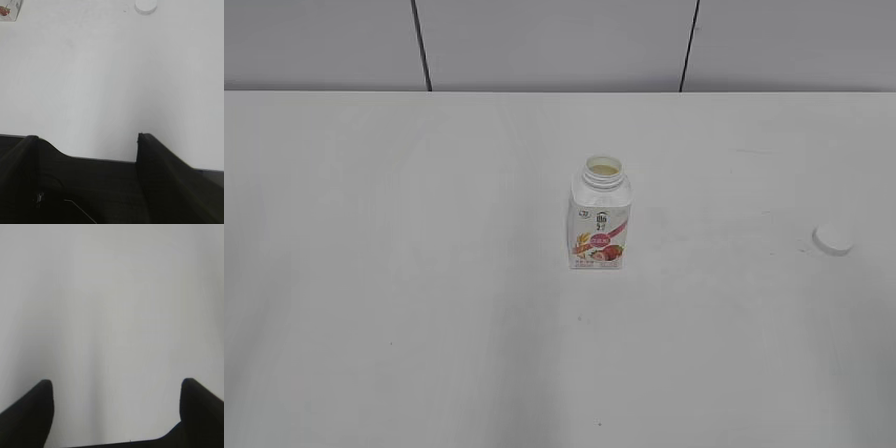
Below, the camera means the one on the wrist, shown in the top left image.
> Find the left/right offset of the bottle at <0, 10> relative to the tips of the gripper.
Left: 14.8 cm
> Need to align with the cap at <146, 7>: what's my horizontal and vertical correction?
Right: 11.0 cm, up: 5.9 cm
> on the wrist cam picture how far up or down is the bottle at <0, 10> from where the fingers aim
Up: 5.3 cm
